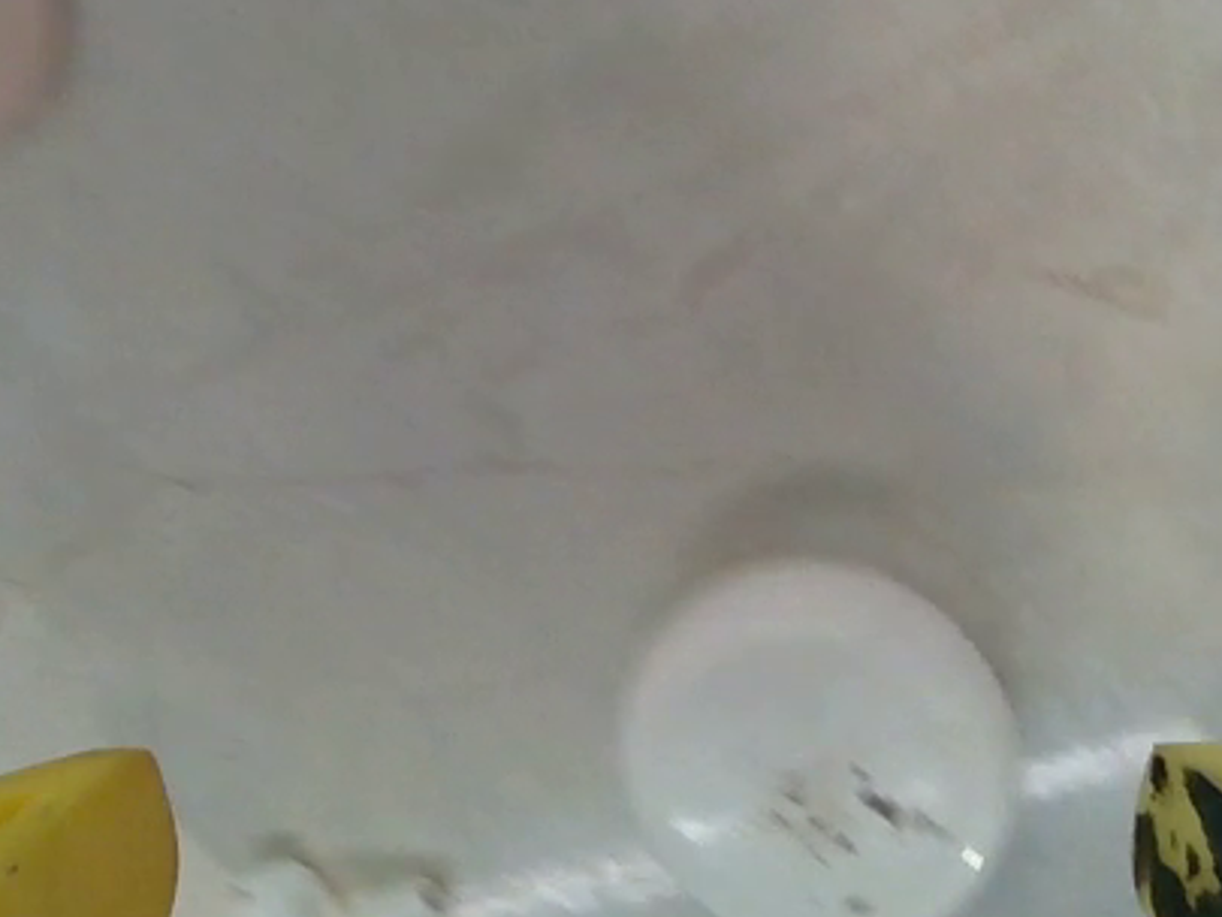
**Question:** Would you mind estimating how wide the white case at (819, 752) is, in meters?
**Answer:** 0.048 meters

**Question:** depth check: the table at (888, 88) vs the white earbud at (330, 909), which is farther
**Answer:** the white earbud

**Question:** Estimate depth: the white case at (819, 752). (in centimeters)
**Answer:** 14.1 centimeters

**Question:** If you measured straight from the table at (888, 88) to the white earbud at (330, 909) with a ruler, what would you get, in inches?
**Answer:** 6.0 inches

